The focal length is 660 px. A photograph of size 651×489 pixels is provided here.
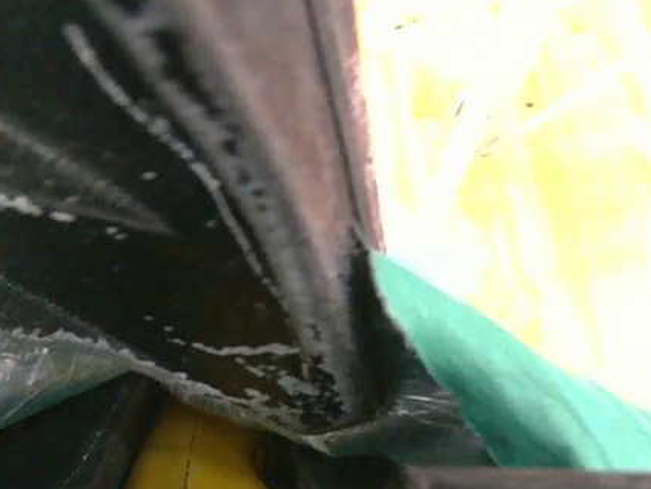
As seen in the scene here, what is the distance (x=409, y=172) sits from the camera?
0.45m

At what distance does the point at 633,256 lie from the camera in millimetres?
431

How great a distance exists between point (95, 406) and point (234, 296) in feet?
0.16

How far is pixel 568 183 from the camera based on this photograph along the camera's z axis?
45.6cm

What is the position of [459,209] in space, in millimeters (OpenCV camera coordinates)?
(84, -21, 441)

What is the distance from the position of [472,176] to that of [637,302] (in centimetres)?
12.5

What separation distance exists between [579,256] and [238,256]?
41.6 cm

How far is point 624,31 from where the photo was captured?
52.6cm

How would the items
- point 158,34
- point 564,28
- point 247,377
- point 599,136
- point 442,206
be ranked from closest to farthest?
point 158,34, point 247,377, point 442,206, point 599,136, point 564,28

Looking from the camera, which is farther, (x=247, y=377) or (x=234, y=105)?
(x=247, y=377)

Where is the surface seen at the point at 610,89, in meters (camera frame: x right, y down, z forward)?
(0.196, -0.106, 0.497)

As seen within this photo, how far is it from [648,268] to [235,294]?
0.43 m

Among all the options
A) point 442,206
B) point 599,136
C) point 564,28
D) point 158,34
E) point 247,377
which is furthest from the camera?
point 564,28

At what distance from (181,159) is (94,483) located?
51 millimetres

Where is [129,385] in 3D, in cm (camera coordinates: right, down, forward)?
(-2.8, 2.0, 9.1)

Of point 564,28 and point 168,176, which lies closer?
point 168,176

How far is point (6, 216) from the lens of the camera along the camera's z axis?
43mm

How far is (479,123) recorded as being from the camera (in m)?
0.31

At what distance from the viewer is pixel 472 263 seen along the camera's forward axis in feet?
1.38

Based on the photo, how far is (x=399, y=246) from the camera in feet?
1.39

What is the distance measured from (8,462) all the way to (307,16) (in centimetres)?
6.5

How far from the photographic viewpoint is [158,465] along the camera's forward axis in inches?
3.23
